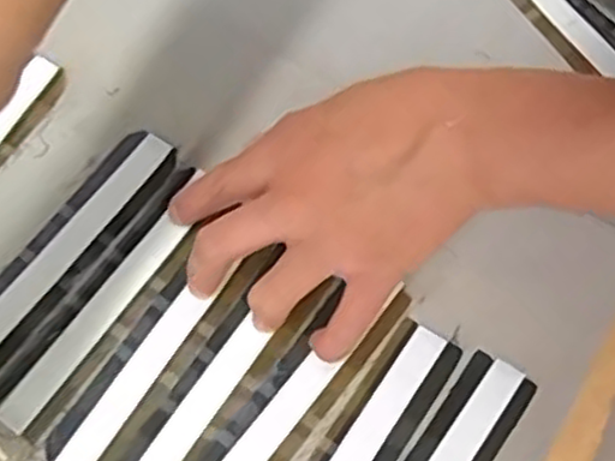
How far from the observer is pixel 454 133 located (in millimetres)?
320

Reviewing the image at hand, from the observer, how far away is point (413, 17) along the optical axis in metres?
0.440

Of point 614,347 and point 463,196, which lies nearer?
point 463,196

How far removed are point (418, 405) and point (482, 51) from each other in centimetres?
19.0

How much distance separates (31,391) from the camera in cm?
36.9

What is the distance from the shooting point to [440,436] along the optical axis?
352 millimetres

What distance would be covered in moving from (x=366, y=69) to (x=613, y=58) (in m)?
0.130

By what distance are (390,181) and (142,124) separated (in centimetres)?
15.1

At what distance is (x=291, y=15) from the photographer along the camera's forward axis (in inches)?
17.76

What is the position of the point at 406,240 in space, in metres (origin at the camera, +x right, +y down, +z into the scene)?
(0.041, 0.004, 0.332)

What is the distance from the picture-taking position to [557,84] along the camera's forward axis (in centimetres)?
30.8

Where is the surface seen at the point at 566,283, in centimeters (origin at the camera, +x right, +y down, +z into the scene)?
(11.9, 2.5, 37.1)

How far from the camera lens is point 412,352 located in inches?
14.44

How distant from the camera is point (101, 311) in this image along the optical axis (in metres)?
0.384

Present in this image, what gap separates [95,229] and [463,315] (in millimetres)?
176

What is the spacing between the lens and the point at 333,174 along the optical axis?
1.098 ft

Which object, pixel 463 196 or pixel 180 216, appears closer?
pixel 463 196

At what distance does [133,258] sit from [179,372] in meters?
0.060

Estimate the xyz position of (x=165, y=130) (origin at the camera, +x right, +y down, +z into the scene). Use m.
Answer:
(-0.068, -0.048, 0.420)

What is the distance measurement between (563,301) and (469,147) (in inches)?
3.89
